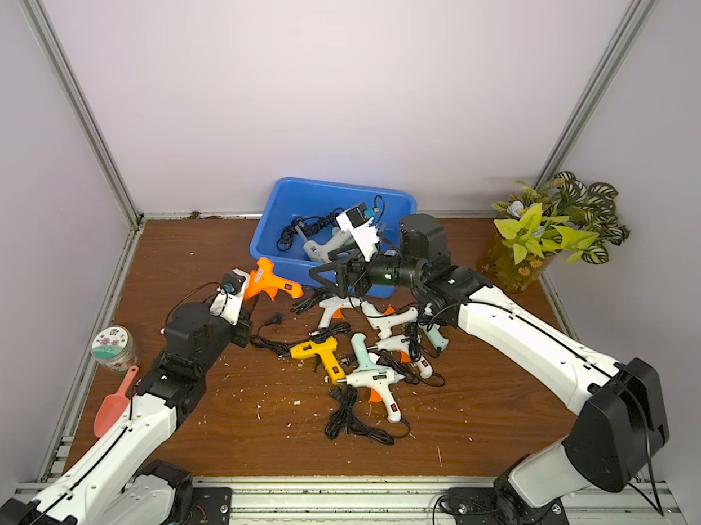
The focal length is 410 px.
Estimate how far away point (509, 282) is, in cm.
106.0
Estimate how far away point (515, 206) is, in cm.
91.5
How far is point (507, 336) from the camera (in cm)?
52.0
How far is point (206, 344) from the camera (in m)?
0.632
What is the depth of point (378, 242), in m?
0.683
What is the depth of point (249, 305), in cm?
77.2
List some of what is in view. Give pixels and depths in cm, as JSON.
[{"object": "mint glue gun", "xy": [364, 362], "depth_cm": 91.3}, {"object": "yellow glue gun", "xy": [325, 348], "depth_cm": 94.2}, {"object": "small white red glue gun", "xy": [400, 344], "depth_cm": 94.1}, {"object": "coiled black cord", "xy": [346, 395], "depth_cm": 87.0}, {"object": "glass jar floral lid", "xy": [114, 346], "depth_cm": 88.1}, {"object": "potted green plant", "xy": [543, 224], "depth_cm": 95.5}]
